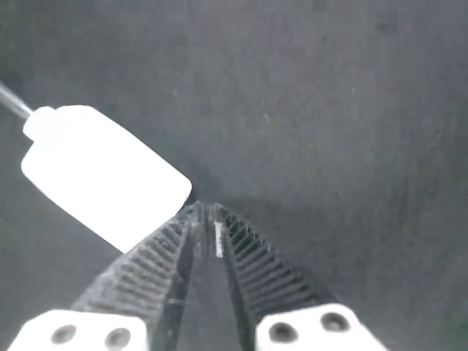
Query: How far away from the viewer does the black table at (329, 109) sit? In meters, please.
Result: 0.117 meters
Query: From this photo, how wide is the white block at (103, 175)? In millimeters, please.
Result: 37 millimeters
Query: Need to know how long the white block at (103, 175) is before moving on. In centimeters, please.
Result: 6.0 centimeters
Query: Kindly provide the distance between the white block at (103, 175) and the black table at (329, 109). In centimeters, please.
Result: 8.3 centimeters
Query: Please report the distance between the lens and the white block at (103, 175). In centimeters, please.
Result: 11.7 centimeters
